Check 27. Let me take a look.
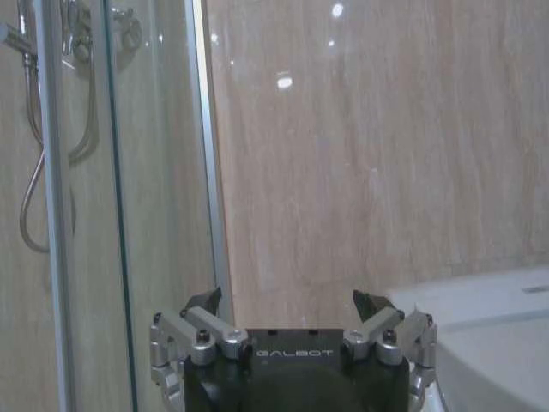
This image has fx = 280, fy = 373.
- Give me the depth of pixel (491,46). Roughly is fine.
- It's roughly 568 mm from the lens.
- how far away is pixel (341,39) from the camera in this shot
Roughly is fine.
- I'd say 608 mm.
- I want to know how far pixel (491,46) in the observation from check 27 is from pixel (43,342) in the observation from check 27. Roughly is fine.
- roughly 1094 mm
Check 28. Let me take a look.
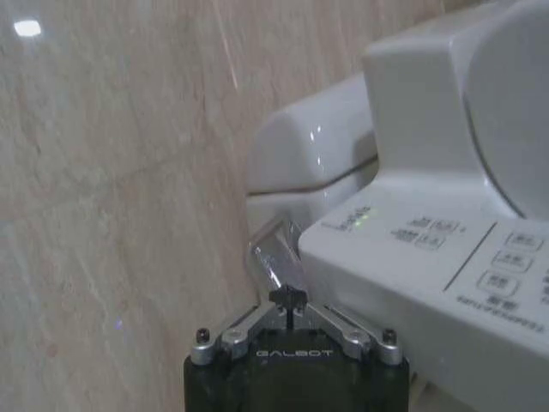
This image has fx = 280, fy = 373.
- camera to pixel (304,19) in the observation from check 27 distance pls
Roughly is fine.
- Roughly 622 mm from the viewpoint.
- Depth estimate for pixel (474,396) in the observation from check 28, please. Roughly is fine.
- 112 mm from the camera.
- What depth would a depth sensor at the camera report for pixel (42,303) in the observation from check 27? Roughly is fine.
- Roughly 635 mm.
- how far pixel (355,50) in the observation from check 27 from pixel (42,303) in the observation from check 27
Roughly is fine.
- Around 836 mm, point to point.
